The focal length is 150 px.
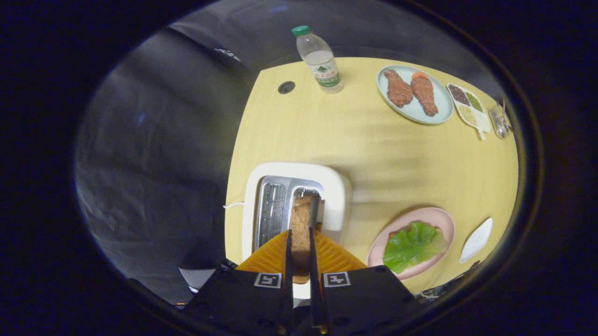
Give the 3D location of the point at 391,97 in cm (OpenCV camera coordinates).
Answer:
(20.0, -19.9, 26.1)

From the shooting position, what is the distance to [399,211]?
0.25m

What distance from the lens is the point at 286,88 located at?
39.3cm

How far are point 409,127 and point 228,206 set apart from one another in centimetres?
51.8

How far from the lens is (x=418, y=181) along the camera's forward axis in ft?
0.79

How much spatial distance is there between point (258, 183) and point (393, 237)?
0.863 feet

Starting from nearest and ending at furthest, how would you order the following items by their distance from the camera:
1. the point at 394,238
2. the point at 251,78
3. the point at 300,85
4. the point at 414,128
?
the point at 394,238
the point at 414,128
the point at 300,85
the point at 251,78

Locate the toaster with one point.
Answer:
(299, 195)

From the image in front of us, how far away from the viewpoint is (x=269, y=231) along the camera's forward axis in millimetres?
175

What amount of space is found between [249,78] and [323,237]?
75.4cm

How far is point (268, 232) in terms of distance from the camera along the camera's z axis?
6.87 inches

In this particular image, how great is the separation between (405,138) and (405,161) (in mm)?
57

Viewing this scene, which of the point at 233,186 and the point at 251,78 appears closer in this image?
the point at 233,186

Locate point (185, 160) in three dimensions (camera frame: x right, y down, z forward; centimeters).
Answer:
(-42.5, -5.6, 43.9)

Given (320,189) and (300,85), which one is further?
(300,85)

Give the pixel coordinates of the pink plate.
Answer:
(437, 217)

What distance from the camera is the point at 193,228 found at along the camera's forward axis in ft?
1.57

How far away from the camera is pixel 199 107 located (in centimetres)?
42.9

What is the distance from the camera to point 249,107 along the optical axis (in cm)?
43.5
